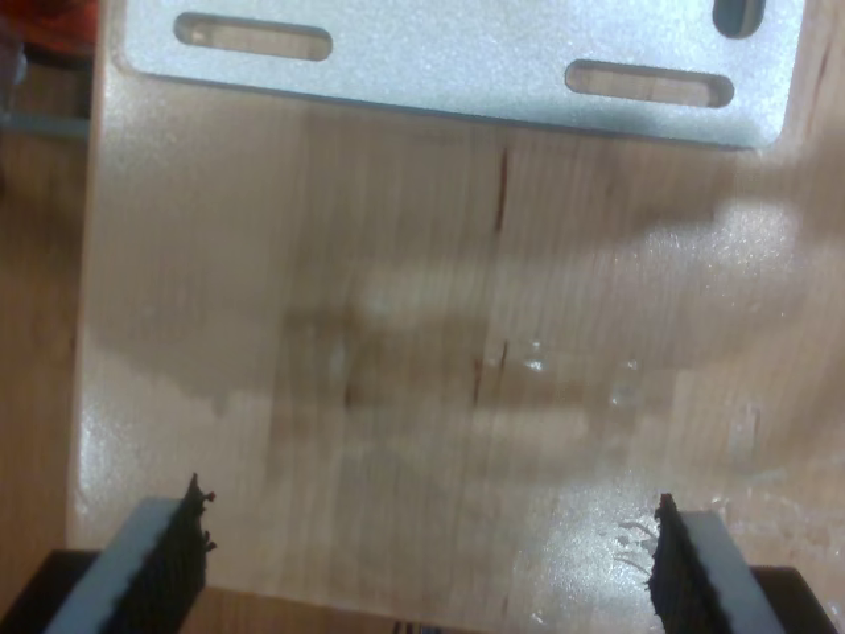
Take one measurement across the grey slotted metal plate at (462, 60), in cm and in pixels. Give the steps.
Physical size ≈ 12.8 cm
Edge pixels: (149, 74), (791, 74)
Apparent size = 791 − 149 = 642 px
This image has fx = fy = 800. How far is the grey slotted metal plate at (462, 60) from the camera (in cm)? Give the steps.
Distance = focal length × physical size / apparent size = 800 × 12.8 / 642 = 16.0 cm
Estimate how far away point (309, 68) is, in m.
0.164
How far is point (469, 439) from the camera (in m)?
0.176
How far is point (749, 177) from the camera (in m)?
0.161
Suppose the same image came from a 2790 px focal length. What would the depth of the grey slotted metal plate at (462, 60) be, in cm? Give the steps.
Distance = focal length × physical size / apparent size = 2790 × 12.8 / 642 = 55.6 cm
